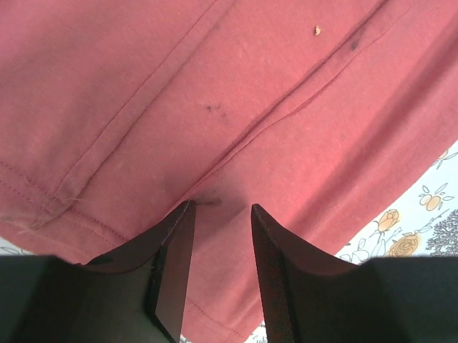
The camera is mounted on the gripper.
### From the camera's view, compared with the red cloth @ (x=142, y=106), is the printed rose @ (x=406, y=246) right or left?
Right.

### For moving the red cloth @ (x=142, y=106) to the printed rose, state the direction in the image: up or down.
Down.

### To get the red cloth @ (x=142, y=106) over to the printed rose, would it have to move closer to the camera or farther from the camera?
Farther.

